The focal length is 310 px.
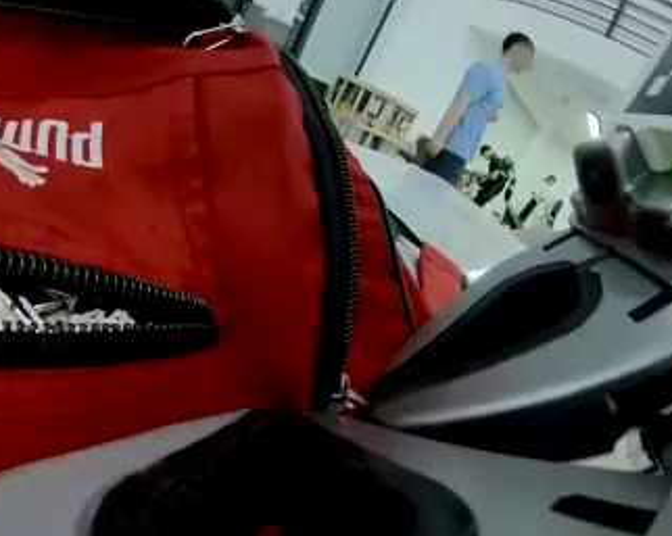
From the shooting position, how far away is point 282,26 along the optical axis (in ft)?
8.87

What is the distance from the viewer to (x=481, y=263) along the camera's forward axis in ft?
1.51

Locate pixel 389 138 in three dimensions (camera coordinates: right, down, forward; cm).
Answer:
(48.5, -111.2, 264.7)

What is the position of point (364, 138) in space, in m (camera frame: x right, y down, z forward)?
(0.253, -1.056, 2.502)

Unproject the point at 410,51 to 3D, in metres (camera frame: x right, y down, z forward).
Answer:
(0.987, -2.585, 3.388)

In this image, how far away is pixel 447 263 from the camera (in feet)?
1.07

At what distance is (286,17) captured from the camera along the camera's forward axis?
2.67 meters

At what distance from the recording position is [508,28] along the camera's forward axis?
3352 mm

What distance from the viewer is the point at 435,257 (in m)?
0.32

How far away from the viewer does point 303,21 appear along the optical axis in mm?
2790

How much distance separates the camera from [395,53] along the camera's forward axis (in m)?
3.31

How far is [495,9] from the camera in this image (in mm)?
3400

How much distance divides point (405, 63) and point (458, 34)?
97.7 centimetres
